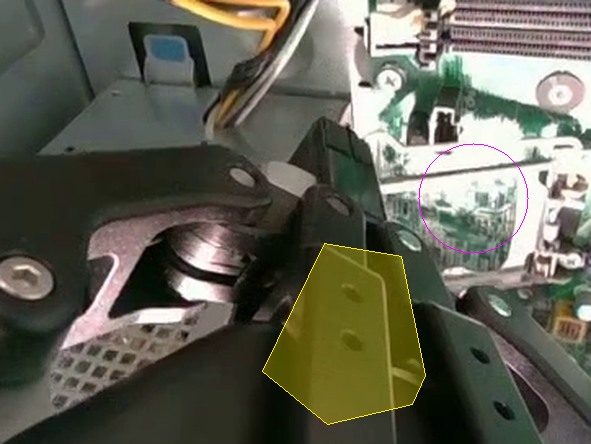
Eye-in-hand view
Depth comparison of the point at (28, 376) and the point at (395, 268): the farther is the point at (395, 268).
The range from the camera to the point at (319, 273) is 3.7 in.
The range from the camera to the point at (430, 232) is 7.9 in.
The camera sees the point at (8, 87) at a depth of 7.5 in.
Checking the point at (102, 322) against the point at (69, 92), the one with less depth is the point at (102, 322).
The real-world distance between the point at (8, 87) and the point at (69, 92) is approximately 1.1 in.
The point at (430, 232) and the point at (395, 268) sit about 3.4 in from each other.
